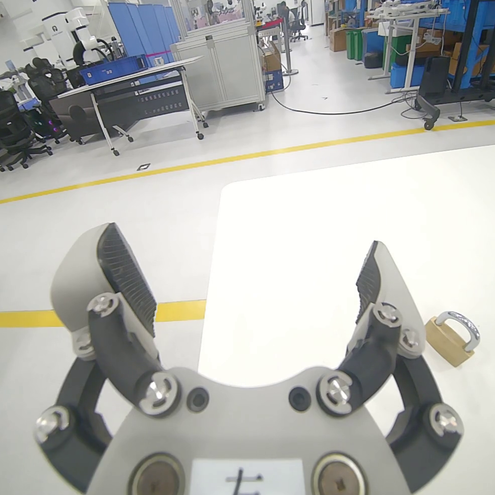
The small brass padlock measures 48 mm across.
